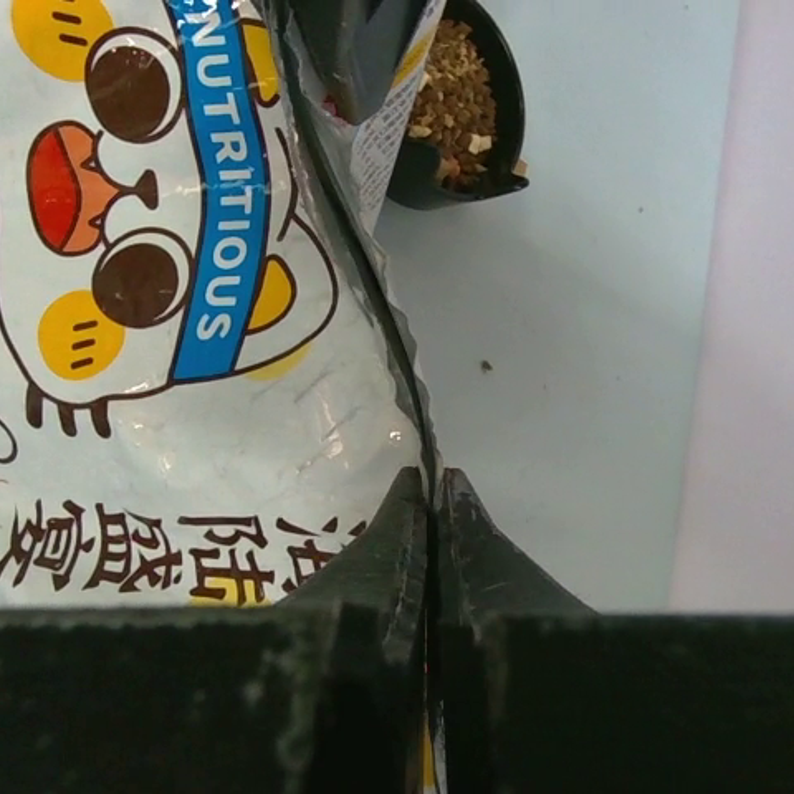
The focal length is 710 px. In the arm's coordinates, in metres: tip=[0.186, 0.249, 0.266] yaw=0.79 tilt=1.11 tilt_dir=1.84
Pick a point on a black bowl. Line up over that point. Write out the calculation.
Black bowl: at (503, 116)
Going straight down, the gripper lands at: (368, 474)
Offset right in the image ~ 0.258 m
Offset up in the image ~ 0.205 m
Image right, in the arm's axes = (cos(yaw), sin(yaw)) = (cos(0.79), sin(0.79)) = (0.704, 0.710)
Image up, in the arm's axes = (-sin(yaw), cos(yaw)) = (-0.710, 0.704)
Move = offset right * image right + offset up * image up = 0.258 * (0.704, 0.710) + 0.205 * (-0.710, 0.704) = (0.036, 0.328) m
Goal = tip + move = (0.186, 0.249) + (0.036, 0.328) = (0.222, 0.577) m
Distance to move = sqrt(0.036**2 + 0.328**2) = 0.330 m
Lined up before the move (within 0.02 m)? 0.330 >= 0.02, so no
